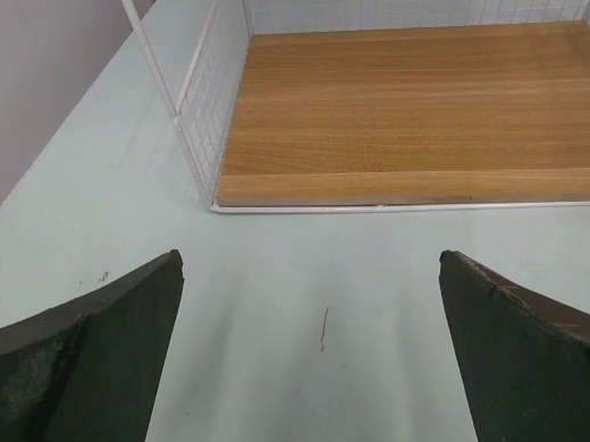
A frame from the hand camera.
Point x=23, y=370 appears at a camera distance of 7.2 centimetres.
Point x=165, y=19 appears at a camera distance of 45.4 centimetres.
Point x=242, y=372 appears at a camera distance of 22.6 centimetres.
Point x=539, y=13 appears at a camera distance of 39.5 centimetres.
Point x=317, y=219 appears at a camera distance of 27.9 centimetres.
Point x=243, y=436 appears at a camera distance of 20.8 centimetres.
